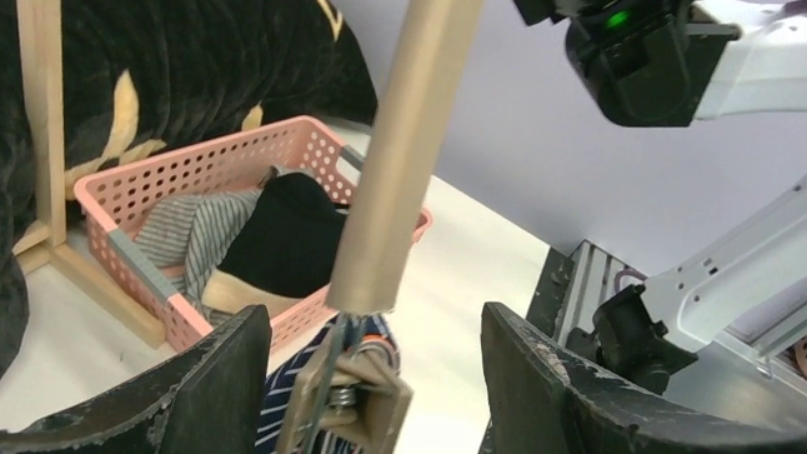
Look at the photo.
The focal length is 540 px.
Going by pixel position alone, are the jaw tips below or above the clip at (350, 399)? above
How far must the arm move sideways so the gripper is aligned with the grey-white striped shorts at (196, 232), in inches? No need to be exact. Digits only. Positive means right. -7
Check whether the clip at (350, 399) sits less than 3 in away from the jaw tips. yes
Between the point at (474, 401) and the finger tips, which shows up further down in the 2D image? the point at (474, 401)
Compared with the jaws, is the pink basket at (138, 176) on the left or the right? left
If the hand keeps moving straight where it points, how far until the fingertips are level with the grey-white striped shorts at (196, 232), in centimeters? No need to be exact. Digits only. 25
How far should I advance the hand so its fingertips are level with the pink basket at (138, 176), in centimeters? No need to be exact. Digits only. 29
